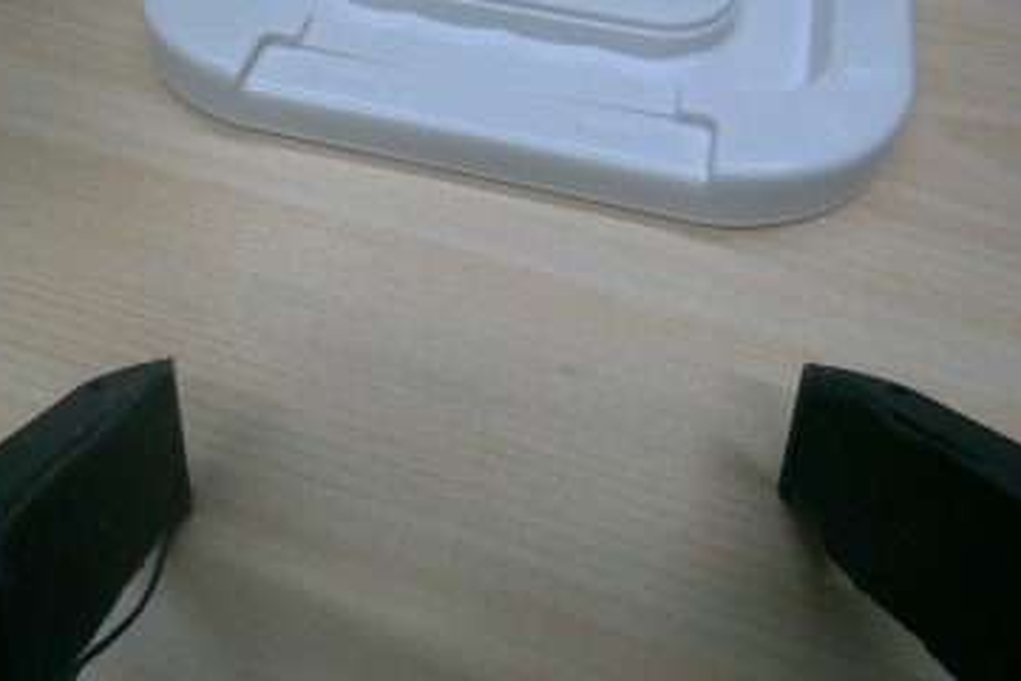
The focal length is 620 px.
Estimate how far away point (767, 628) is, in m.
0.087
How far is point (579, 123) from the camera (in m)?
0.118
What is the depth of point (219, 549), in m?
0.093
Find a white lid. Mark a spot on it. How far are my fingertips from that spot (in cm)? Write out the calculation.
Where the fingertips would meet: at (476, 376), depth ≈ 11.2 cm
White lid: at (710, 112), depth ≈ 11.8 cm
Forward = object depth - fingertip depth = 11.8 - 11.2 = 0.6 cm
Right of the fingertips ≈ 4.6 cm
Down from the fingertips ≈ -5.0 cm
Total distance = √(forward² + right² + down²) = √(0.6² + 4.6² + (-5.0)²) = 6.8 cm
